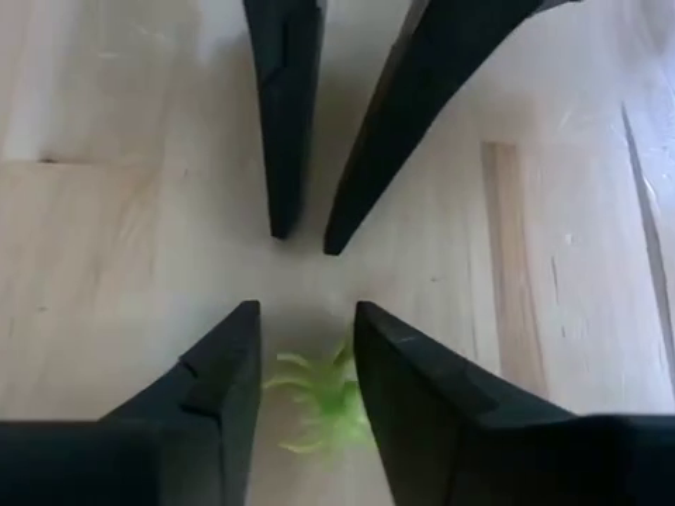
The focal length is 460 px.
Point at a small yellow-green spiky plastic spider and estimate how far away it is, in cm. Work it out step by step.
Pixel: (319, 401)
Edge pixels: (306, 360), (327, 451)
Apparent size = sqrt((327 - 306)**2 + (451 - 360)**2) = 93 px
Physical size ~ 2.1 cm
Depth = focal length * physical size / apparent size = 460 * 2.1 / 93 = 10.4 cm
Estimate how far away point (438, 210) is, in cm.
12.2
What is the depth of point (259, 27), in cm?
8.8
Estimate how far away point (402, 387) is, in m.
0.08
